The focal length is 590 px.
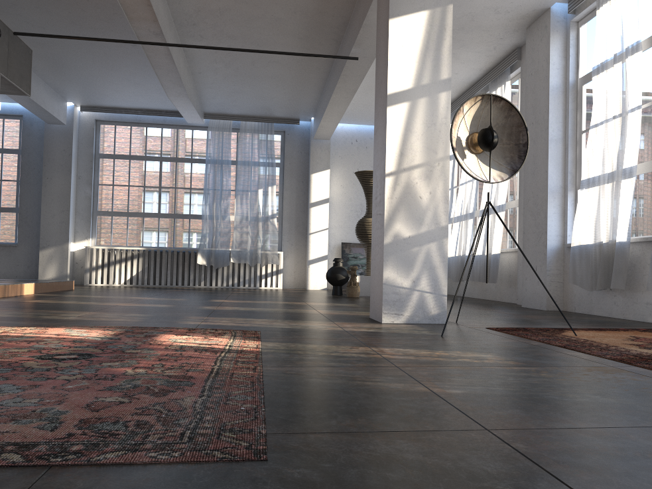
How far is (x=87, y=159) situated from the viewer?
13512mm

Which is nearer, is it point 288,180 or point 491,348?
point 491,348

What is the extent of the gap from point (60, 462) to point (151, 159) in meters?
13.0

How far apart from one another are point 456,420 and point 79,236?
516 inches

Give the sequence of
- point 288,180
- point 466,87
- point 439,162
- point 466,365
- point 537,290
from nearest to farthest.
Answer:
point 466,365
point 439,162
point 537,290
point 466,87
point 288,180

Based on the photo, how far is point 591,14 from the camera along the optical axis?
728 cm

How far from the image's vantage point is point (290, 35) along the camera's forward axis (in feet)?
29.2

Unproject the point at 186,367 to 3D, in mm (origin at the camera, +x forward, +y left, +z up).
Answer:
(2575, 605, -538)

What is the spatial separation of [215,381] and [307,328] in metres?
2.20

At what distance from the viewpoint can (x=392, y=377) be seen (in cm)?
246

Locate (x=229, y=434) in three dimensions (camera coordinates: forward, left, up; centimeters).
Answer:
(157, 26, -51)

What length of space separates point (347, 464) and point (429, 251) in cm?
396

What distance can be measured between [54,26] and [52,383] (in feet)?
27.2

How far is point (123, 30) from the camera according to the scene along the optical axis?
8.95 m

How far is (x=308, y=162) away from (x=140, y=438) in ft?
42.0

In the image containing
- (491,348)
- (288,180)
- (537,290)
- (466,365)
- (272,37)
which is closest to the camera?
(466,365)

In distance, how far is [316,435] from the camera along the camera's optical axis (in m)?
1.58

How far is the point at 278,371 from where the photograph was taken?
2.56 m

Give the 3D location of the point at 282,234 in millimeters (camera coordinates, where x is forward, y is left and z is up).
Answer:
(13921, 1030, 234)

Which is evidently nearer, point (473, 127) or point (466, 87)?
point (473, 127)

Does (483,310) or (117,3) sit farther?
(117,3)

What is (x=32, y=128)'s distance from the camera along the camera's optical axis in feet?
44.0

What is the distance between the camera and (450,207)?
1197cm
